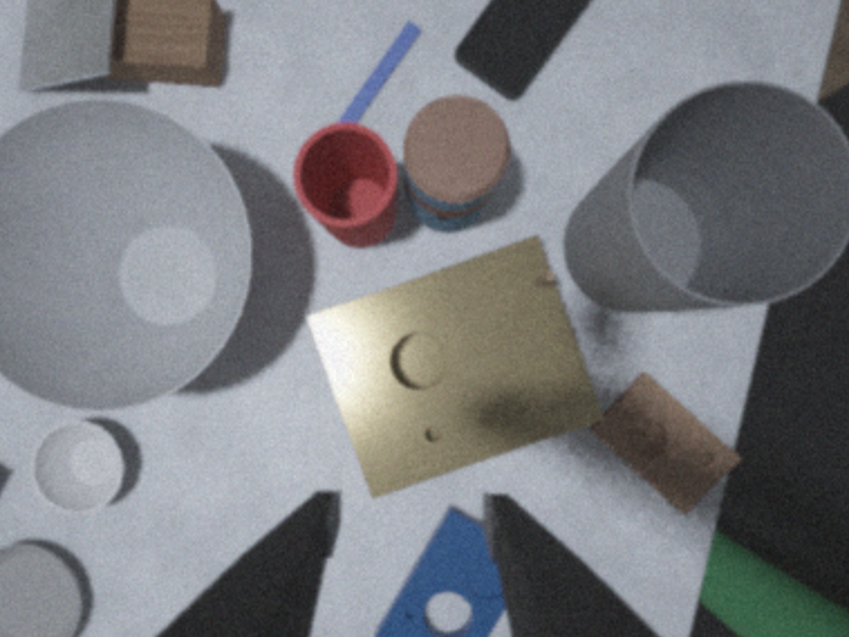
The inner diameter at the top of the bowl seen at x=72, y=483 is 0.07 m.
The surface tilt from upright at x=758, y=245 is 2 degrees.
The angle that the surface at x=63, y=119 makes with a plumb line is 18 degrees.
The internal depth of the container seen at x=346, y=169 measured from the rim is 0.10 m.
